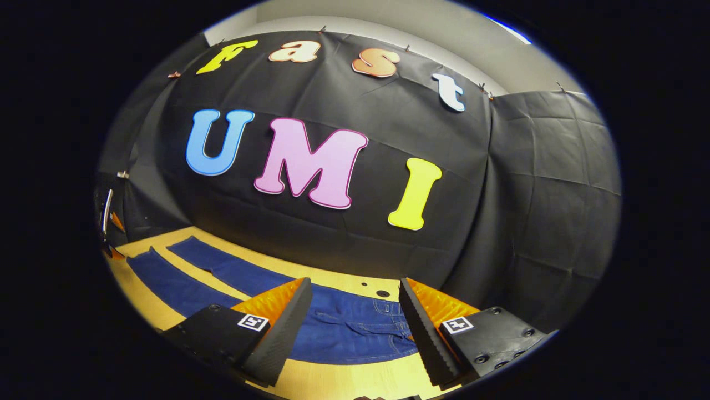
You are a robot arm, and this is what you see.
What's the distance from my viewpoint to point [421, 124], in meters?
approx. 0.636 m

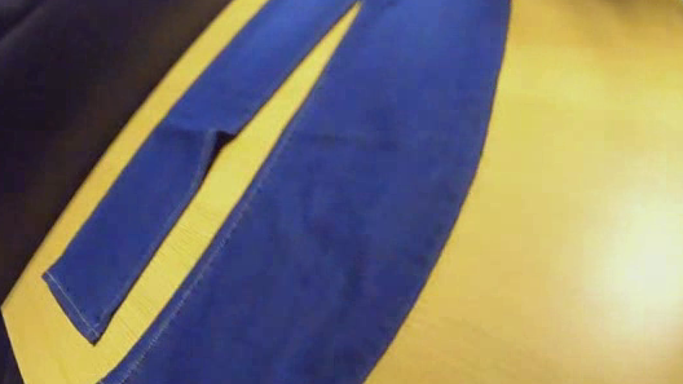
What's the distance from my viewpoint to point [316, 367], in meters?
approx. 0.241 m

